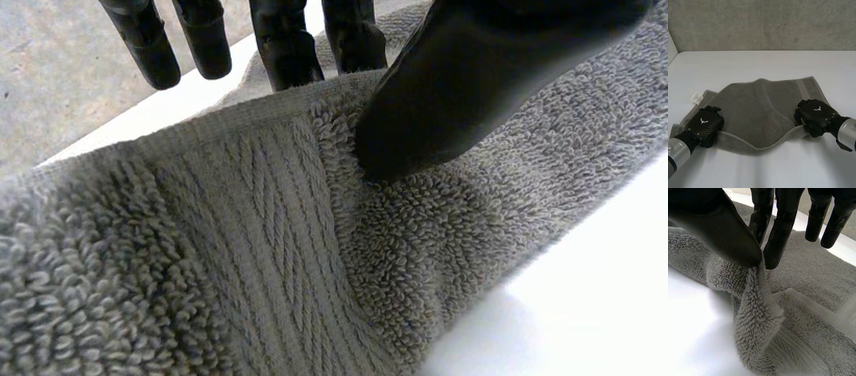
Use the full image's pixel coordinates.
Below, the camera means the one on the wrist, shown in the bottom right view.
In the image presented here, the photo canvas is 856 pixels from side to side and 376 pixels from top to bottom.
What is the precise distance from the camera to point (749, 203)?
660 mm

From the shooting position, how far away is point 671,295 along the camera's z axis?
0.19m

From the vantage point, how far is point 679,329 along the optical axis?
16.4 cm

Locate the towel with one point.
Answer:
[760,317]

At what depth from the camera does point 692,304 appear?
188 mm

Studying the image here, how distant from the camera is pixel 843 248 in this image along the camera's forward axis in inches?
20.14

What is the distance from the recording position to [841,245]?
1.737 ft

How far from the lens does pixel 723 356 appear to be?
0.504 feet
